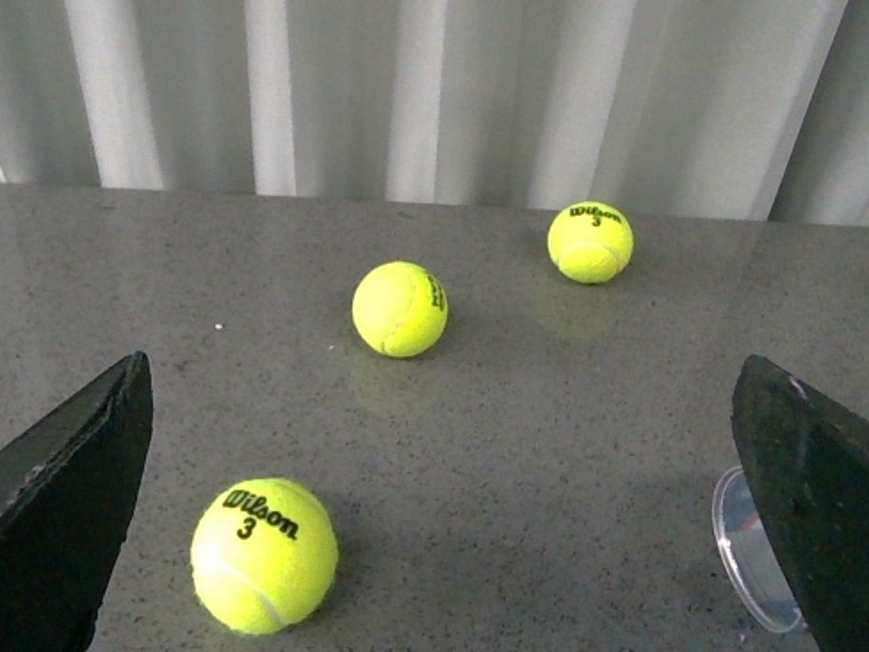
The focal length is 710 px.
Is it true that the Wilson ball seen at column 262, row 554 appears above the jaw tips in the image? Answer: no
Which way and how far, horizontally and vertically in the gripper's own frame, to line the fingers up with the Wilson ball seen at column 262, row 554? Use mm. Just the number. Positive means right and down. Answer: -57, 208
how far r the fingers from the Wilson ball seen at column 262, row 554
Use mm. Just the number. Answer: 248
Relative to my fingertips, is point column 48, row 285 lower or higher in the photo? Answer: higher
